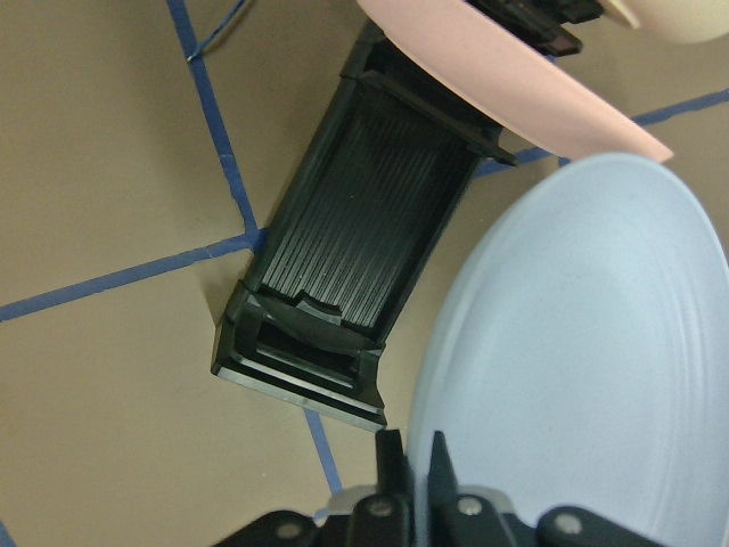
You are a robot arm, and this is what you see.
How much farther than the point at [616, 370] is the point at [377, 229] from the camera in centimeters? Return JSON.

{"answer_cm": 16.6}

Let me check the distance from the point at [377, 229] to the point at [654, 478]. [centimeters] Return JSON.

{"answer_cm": 22.8}

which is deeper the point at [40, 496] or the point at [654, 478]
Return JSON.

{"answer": "point at [40, 496]"}

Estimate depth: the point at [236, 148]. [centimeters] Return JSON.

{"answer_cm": 36.7}

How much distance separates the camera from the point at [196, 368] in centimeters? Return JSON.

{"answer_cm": 40.1}

